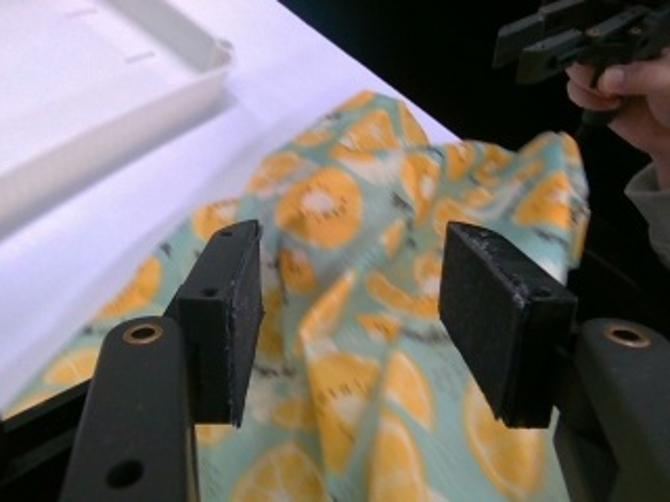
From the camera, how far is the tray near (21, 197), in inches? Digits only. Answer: 9.5
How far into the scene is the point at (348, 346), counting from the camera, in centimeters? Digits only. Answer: 19.4
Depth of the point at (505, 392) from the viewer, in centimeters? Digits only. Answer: 8.0
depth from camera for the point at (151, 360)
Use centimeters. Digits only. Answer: 6.3
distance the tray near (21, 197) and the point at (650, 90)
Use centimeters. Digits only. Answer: 41.3
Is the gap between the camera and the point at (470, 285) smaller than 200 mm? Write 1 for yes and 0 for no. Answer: 1
